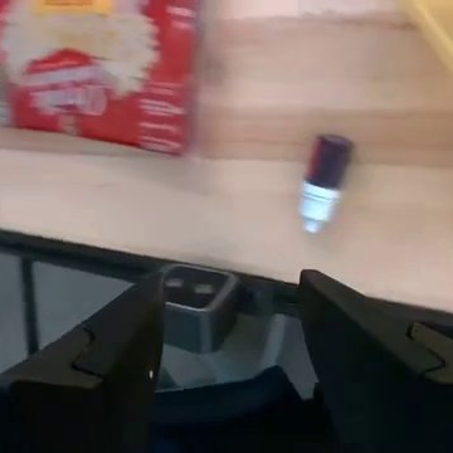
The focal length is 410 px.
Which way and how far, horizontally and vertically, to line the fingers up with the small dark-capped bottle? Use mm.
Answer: Right by 48 mm; up by 8 mm.
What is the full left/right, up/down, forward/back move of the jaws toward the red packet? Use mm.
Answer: Left by 73 mm; up by 61 mm; forward by 155 mm.
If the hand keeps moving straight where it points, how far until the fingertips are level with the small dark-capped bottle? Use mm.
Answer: ~101 mm.
